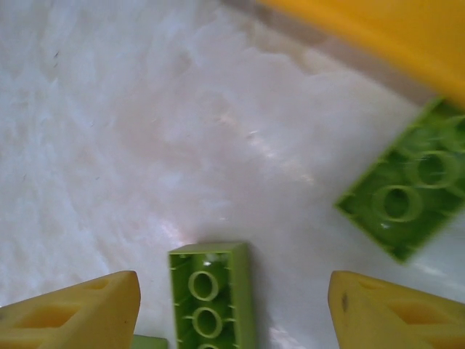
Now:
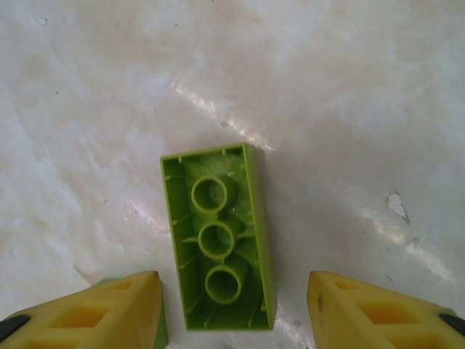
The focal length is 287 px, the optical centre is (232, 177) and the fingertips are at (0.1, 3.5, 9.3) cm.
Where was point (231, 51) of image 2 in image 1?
[230, 161]
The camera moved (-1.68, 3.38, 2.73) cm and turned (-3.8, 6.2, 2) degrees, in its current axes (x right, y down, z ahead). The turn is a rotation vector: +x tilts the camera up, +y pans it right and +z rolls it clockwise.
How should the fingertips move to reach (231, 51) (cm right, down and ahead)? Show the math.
Same point in image 1: (230, 161)
Lens distortion: small
Corrected for the turn = (230, 161) rotated by (3.8, -6.2, -2) degrees = (198, 142)
Shift in y = 142 - 51 = 91 px
Pixels from centre = 142 - 177 = -35 px
Depth = (focal length · move down - pixels from centre · move ahead) / shift = (287 · 3.38 - (-35) · 2.73) / 91 = (970.06 - (-95.55)) / 91 = 1065.61 / 91 = 11.7 cm
Right of the camera = (x - centre x) · depth / focal length = (231 - 232) · 11.7 / 287 = 0.0 cm
Down from the camera = (y - centre y) · depth / focal length = (51 - 177) · 11.7 / 287 = -5.1 cm
From the fingertips = (right, down, depth) - fingertips = (0.0, -5.1, 11.7) - (0.1, 3.5, 9.3) = (-0.1, -8.6, 2.4) cm
Between the fingers? no
